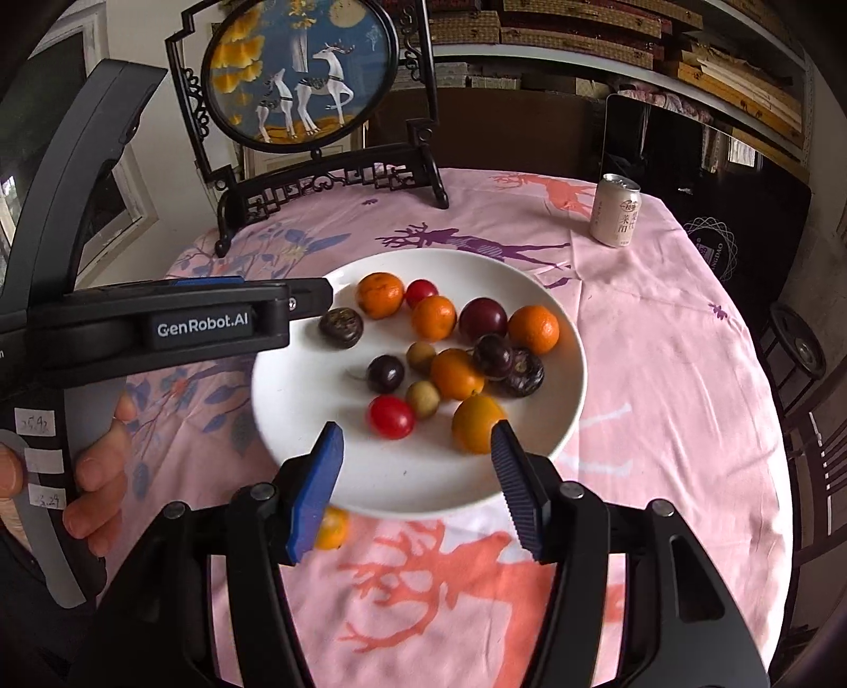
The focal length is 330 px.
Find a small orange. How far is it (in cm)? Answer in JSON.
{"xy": [533, 328], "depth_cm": 23.4}
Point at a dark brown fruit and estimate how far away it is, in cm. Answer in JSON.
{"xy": [342, 326], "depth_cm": 26.9}
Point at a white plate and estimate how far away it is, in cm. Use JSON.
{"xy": [304, 385], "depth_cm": 25.6}
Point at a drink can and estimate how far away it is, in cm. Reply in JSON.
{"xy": [615, 201], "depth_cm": 32.8}
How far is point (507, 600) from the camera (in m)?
0.145
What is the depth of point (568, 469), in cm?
19.7
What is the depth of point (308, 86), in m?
0.354
